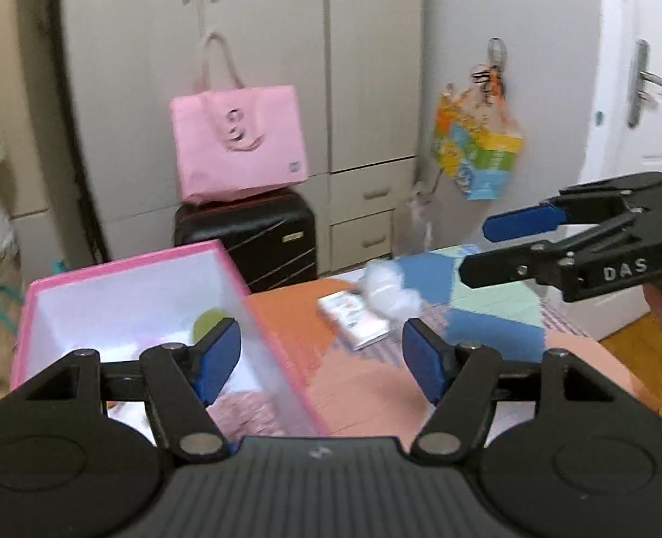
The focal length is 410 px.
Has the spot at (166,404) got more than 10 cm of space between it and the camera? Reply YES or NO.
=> NO
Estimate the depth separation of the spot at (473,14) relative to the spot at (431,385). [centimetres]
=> 82.4 cm
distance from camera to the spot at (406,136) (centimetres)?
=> 131.5 cm
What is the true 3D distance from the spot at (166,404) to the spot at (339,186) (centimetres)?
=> 125.1 cm
